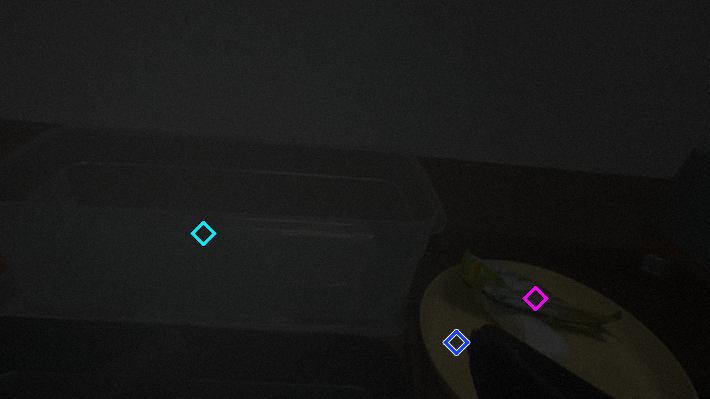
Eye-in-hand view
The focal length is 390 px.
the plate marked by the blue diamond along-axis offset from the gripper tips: 15 centimetres
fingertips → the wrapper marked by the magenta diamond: 26 centimetres
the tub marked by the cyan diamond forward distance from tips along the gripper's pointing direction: 15 centimetres
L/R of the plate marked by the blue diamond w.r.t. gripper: Right
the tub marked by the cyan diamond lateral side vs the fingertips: Left
